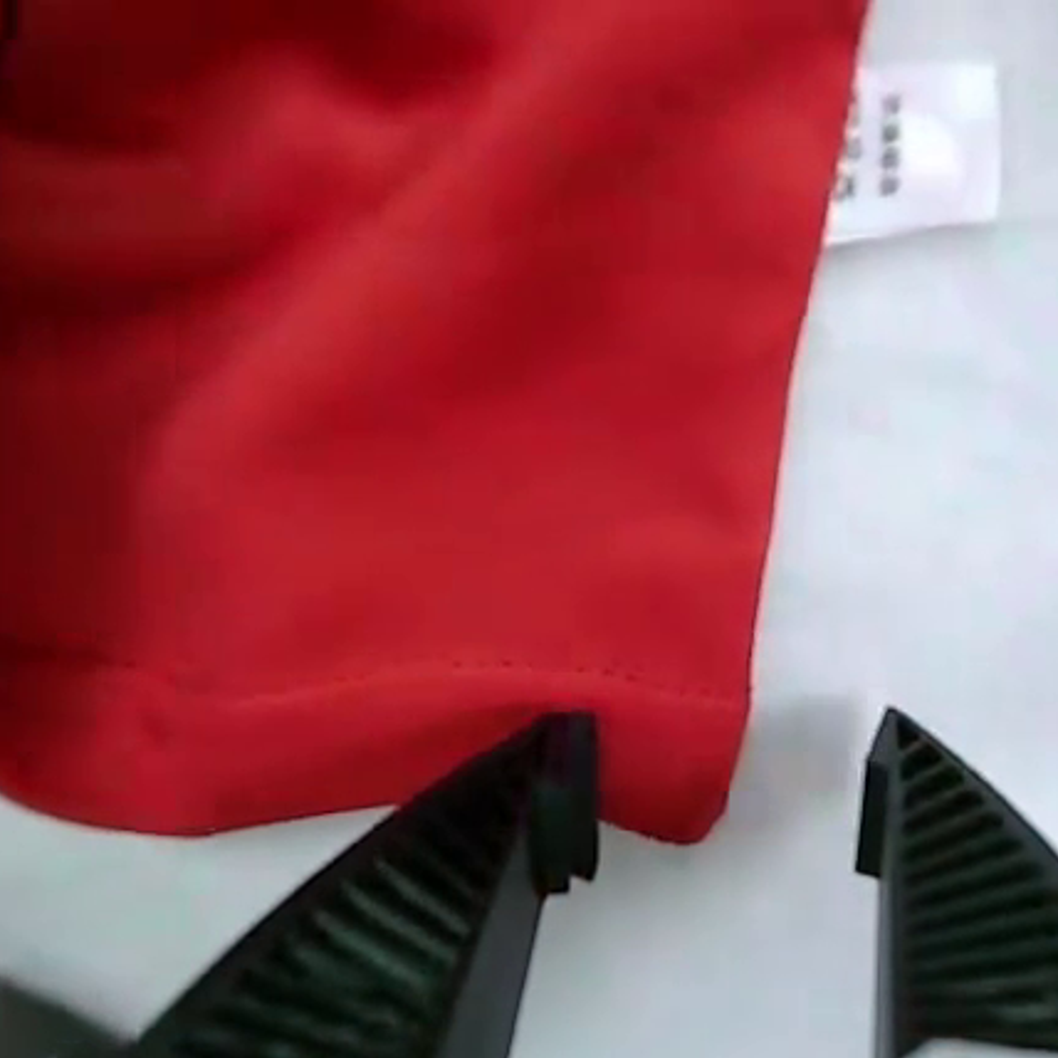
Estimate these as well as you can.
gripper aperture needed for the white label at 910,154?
Around 0.015m across.
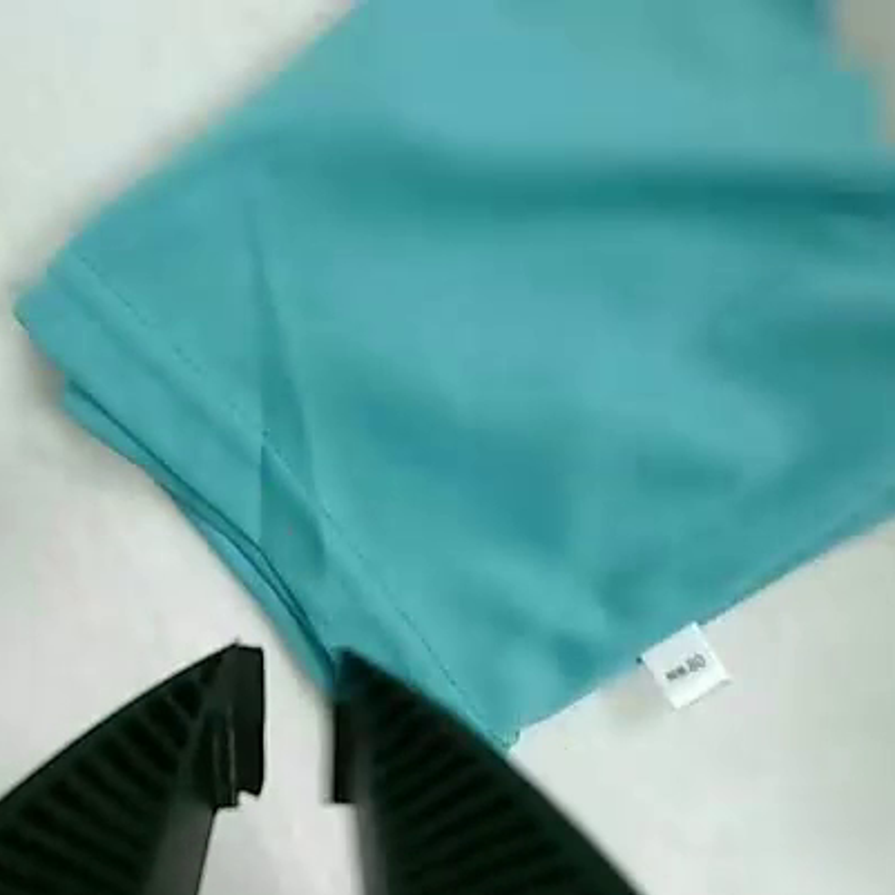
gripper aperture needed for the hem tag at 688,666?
Around 0.014m across.
